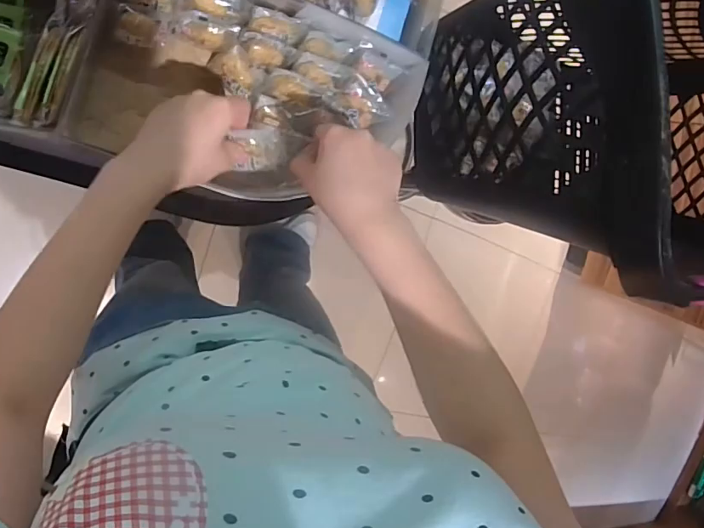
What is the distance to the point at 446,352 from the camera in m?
0.37

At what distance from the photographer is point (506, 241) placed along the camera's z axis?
5.889ft

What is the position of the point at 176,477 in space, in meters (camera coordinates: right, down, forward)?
(-0.065, 0.082, 0.181)

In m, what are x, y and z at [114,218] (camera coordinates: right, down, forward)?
(-0.156, -0.032, 0.322)

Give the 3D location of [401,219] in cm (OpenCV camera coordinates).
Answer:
(3.8, -3.3, 39.9)

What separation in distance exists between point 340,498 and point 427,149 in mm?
602

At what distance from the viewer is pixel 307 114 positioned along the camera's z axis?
50.4 centimetres

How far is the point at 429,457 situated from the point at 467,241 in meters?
1.53

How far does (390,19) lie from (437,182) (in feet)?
0.86

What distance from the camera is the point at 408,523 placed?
0.664 ft

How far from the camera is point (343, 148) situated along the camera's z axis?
409 mm

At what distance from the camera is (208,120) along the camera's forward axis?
368mm

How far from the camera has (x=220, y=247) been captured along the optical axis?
1.33m

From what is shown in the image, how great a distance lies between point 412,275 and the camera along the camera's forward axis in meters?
0.38

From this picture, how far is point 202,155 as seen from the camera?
373 mm
